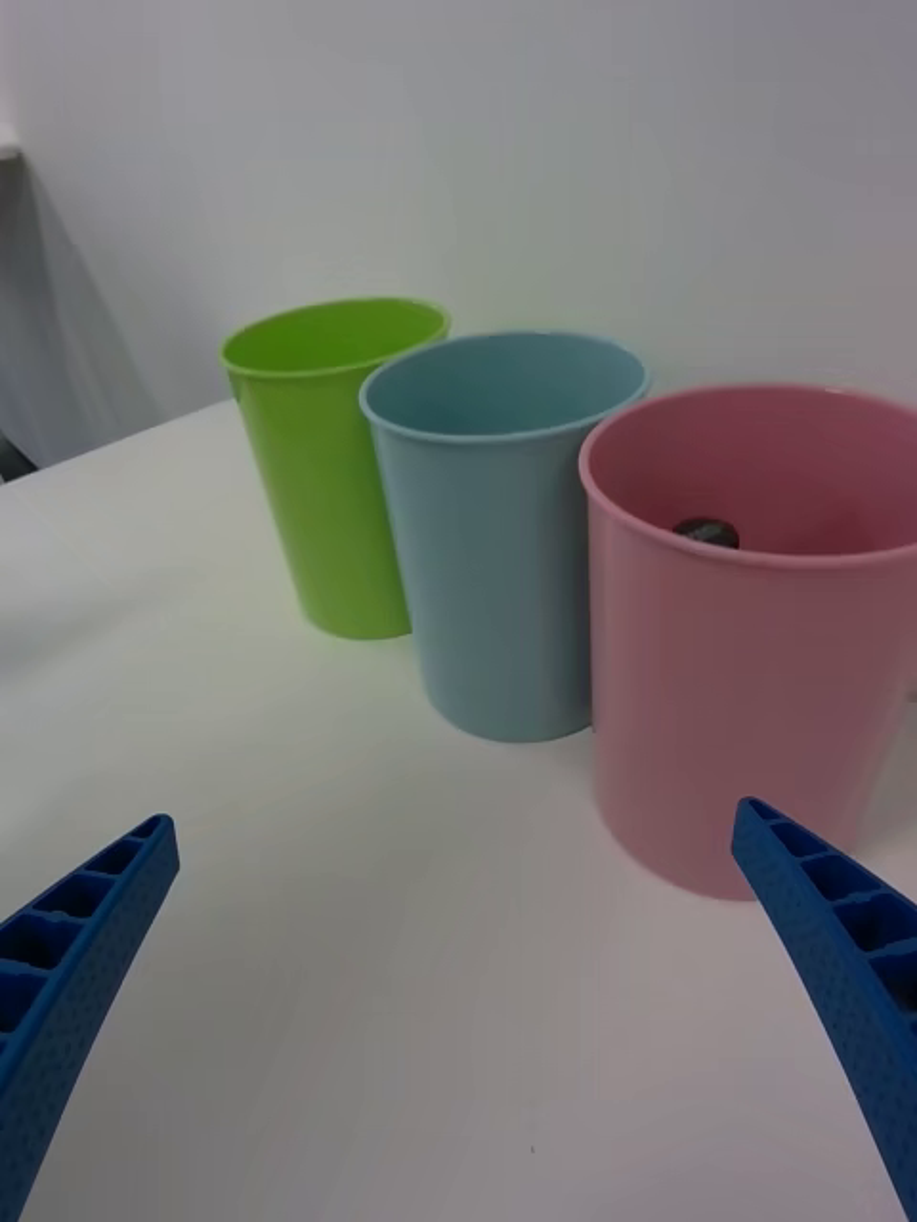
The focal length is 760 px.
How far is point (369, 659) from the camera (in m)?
0.59
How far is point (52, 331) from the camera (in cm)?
164.5
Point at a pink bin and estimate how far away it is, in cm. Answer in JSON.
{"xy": [746, 707], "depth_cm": 31.2}
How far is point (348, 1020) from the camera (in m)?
0.37
